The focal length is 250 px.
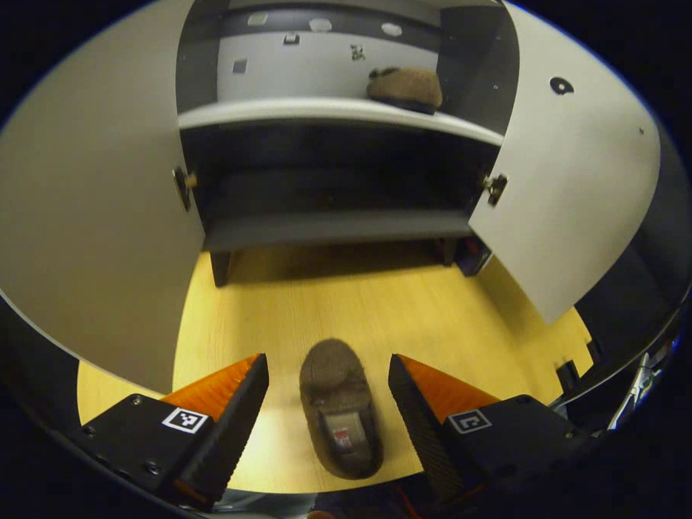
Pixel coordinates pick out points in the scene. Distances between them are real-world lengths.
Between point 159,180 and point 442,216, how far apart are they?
1.398 ft

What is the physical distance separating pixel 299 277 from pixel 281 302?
0.06 m

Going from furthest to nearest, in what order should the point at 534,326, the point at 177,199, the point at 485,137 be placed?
1. the point at 534,326
2. the point at 485,137
3. the point at 177,199

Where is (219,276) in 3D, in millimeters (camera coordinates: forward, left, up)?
(361, 205, -32)

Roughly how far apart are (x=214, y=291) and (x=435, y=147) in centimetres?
56.7

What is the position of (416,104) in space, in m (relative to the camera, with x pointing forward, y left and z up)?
(0.275, -0.106, 0.251)

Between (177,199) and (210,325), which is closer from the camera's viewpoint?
(177,199)

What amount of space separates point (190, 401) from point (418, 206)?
450 mm

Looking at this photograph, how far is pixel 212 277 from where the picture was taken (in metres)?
0.38

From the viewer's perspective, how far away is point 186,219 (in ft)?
0.79

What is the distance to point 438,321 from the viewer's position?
1.230ft

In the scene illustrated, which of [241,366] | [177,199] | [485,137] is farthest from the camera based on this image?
[485,137]

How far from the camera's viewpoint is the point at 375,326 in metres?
0.35

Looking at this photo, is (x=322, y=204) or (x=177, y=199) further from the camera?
(x=322, y=204)

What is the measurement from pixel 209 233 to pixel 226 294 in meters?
0.12

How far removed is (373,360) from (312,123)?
0.54 meters

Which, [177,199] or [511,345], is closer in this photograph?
[177,199]

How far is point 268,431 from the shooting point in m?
0.22

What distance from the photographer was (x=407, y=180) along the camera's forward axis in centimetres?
52.2

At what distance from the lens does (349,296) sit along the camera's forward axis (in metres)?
0.39

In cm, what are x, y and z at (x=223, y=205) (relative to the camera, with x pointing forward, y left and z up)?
(36.6, 20.5, 10.4)

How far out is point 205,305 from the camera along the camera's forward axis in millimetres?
342

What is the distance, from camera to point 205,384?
92 millimetres
